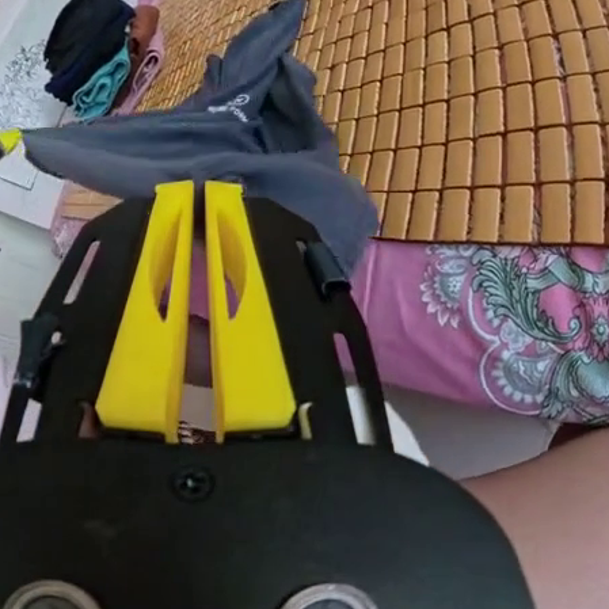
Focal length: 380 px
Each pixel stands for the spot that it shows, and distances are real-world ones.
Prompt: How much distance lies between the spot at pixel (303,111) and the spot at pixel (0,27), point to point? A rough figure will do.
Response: 1.38 meters

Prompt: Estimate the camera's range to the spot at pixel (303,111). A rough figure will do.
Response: 0.37 meters

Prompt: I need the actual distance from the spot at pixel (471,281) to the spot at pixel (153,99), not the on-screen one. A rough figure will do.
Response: 0.82 meters

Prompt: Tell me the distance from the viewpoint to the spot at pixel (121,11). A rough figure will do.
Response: 0.66 meters

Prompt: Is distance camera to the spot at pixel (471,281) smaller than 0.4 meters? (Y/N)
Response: Y

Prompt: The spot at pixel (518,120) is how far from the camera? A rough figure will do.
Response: 0.25 meters

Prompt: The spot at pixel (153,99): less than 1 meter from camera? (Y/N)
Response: Y

